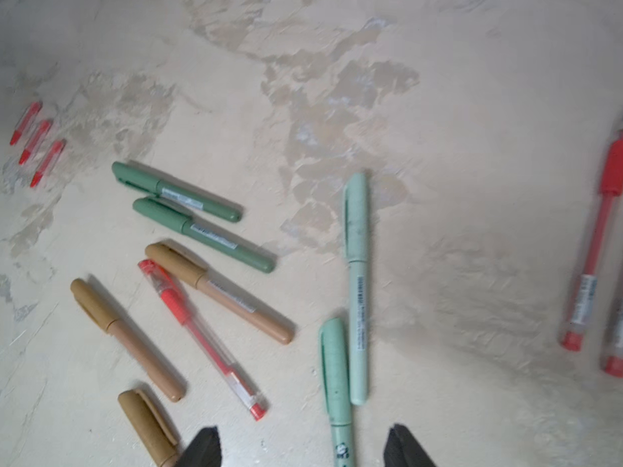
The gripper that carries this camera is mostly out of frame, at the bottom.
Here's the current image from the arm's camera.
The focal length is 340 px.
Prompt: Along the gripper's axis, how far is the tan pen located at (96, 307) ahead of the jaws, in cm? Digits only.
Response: 16.4

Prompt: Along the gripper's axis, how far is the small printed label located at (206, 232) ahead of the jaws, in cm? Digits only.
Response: 17.6

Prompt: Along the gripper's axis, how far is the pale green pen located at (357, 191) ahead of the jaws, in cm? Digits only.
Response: 15.8

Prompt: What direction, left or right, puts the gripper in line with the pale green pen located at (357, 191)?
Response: right

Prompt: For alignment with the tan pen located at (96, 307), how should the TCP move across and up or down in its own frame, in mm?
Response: 162 left; 68 down

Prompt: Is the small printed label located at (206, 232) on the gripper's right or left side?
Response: left

